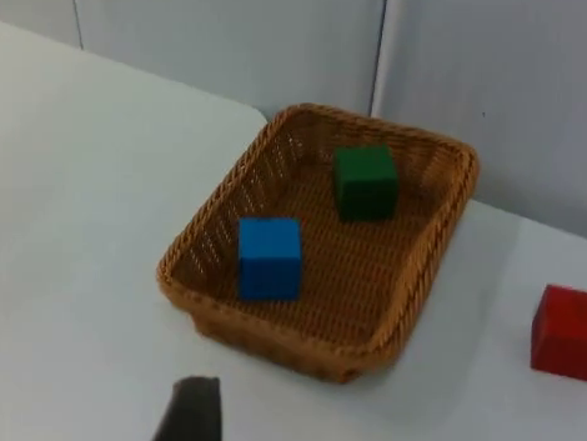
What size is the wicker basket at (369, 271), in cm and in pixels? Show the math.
True size ~ 19.7 cm
Opposite edges: (216, 188), (431, 281)
Size in pixels = sqrt((431 - 216)**2 + (281 - 188)**2) = 234 px
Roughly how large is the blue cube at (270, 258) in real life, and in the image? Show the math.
True size ~ 6.7 cm
Opposite edges: (270, 219), (270, 299)
Size in pixels = 299 - 219 = 80 px
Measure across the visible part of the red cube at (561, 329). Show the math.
True size ~ 6.5 cm
Opposite edges: (561, 287), (561, 374)
Size in pixels = 374 - 287 = 87 px
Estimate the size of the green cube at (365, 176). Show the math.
True size ~ 6.8 cm
Opposite edges: (365, 146), (365, 220)
Size in pixels = 220 - 146 = 74 px
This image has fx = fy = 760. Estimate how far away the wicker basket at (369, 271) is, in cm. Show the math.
Depth = focal length * true size / size in pixels = 760 * 19.7 / 234 = 64.0 cm
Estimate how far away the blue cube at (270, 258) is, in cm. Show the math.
Depth = focal length * true size / size in pixels = 760 * 6.7 / 80 = 63.6 cm
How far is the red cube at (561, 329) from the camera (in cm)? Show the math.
Depth = focal length * true size / size in pixels = 760 * 6.5 / 87 = 56.8 cm
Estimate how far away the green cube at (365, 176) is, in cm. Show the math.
Depth = focal length * true size / size in pixels = 760 * 6.8 / 74 = 69.8 cm
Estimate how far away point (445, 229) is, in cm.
62.0
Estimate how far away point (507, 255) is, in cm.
68.3
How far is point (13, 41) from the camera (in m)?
1.015
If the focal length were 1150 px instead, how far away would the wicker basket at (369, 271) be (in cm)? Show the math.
Depth = focal length * true size / size in pixels = 1150 * 19.7 / 234 = 96.8 cm
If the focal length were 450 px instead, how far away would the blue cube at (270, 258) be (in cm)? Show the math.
Depth = focal length * true size / size in pixels = 450 * 6.7 / 80 = 37.7 cm
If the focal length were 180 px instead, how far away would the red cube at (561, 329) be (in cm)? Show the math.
Depth = focal length * true size / size in pixels = 180 * 6.5 / 87 = 13.4 cm
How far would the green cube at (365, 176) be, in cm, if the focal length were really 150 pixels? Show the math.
Depth = focal length * true size / size in pixels = 150 * 6.8 / 74 = 13.8 cm
